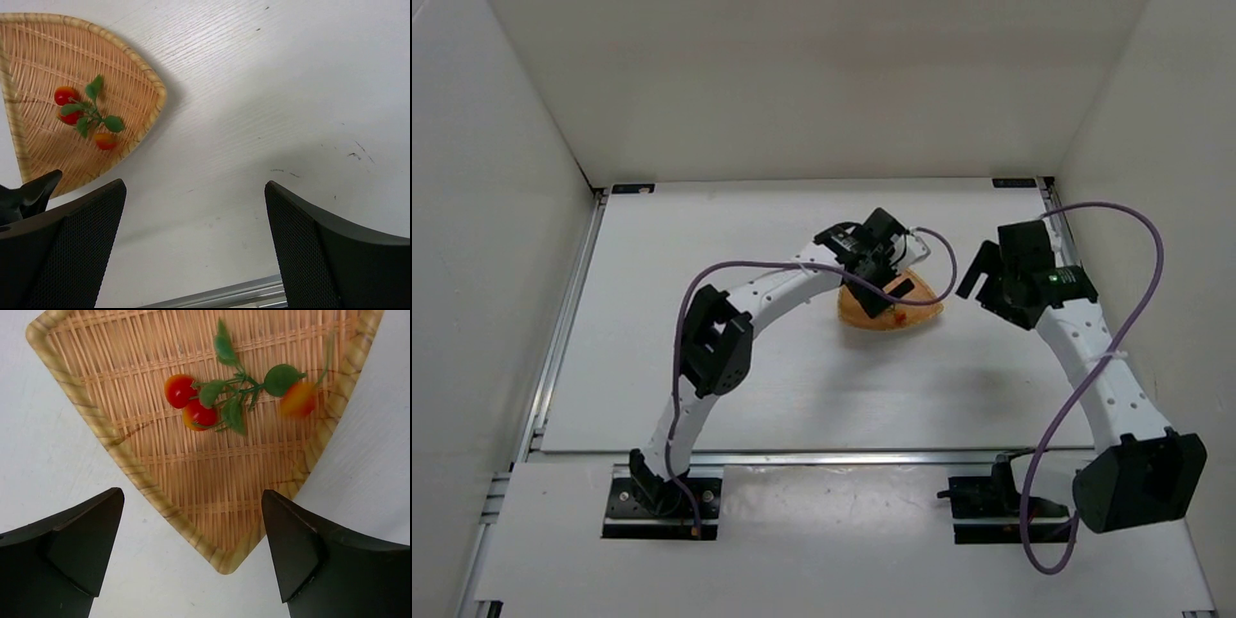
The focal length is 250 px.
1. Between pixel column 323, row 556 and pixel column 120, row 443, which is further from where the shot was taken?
Pixel column 120, row 443.
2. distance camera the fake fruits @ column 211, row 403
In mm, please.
166 millimeters.
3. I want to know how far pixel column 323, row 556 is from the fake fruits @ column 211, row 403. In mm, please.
117 millimeters.
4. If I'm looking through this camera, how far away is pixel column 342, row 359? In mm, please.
156 millimeters.
